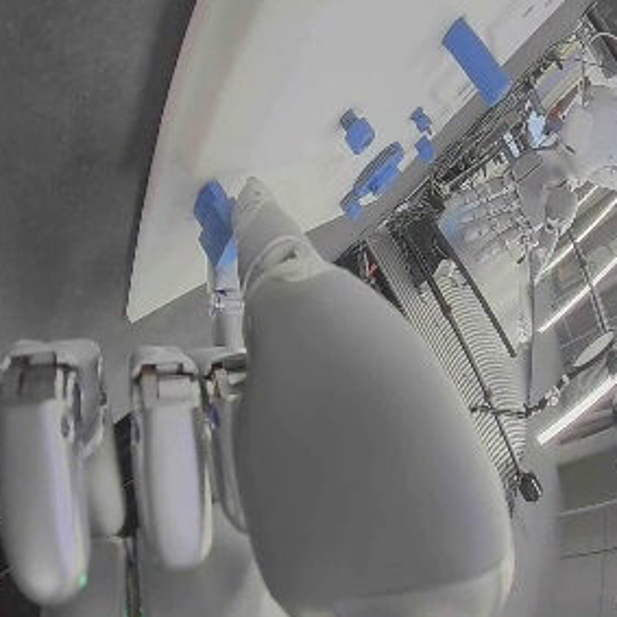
Along the viewing axis, the spot at (493, 44) lies beyond the spot at (243, 105) by 0.107 m.
Along the viewing axis, the spot at (424, 105) lies beyond the spot at (310, 3) by 0.172 m.
Along the viewing axis, the spot at (175, 168) lies beyond the spot at (214, 25) by 0.037 m.
The spot at (240, 107) sits 0.081 m from the camera.
